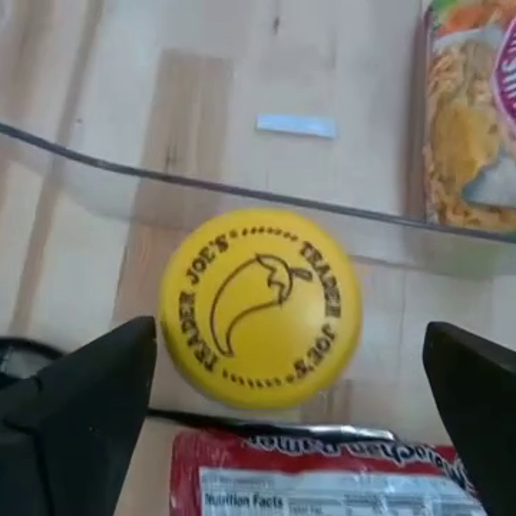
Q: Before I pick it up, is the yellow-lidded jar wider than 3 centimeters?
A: yes
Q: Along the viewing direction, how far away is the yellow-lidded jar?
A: 11 centimeters
